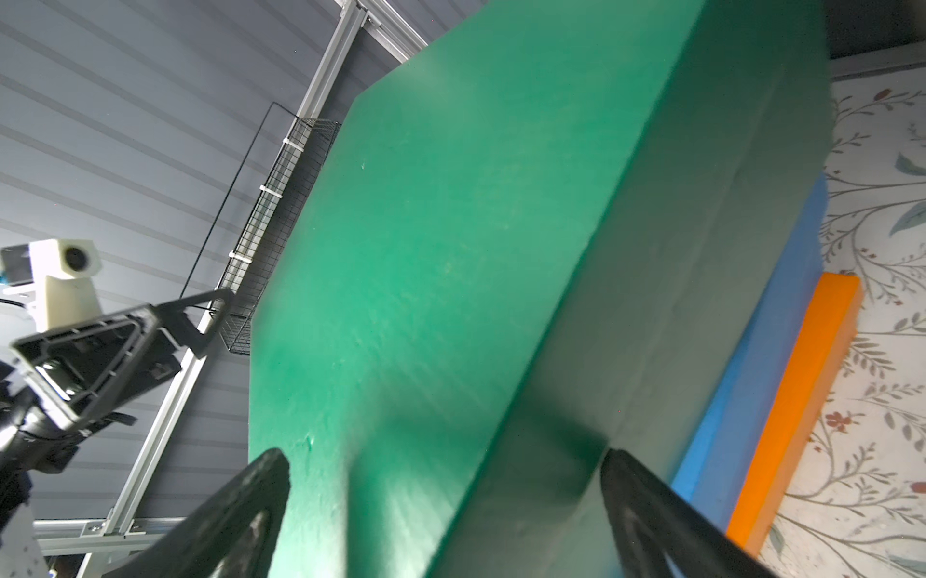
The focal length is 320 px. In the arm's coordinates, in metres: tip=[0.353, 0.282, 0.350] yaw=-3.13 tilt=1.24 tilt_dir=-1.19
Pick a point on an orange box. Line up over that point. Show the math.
Orange box: at (827, 330)
Spot straight below the gripper: (451, 469)
Offset right in the picture ≈ 0.107 m
Offset up in the picture ≈ 0.082 m
Picture right, in the arm's axes = (cos(yaw), sin(yaw)) = (cos(-3.13), sin(-3.13)) = (-1.000, -0.012)
Picture up, in the arm's axes = (-sin(yaw), cos(yaw)) = (0.012, -1.000)
Move = offset right × picture right + offset up × picture up = 0.107 × (-1.000, -0.012) + 0.082 × (0.012, -1.000) = (-0.106, -0.083) m
New position = tip + move = (0.353, 0.282) + (-0.106, -0.083) = (0.247, 0.199) m
Distance to move = √((-0.106)² + (-0.083)²) = 0.135 m
Lined up before moving (within 0.02 m)? 0.135 ≥ 0.02, so no
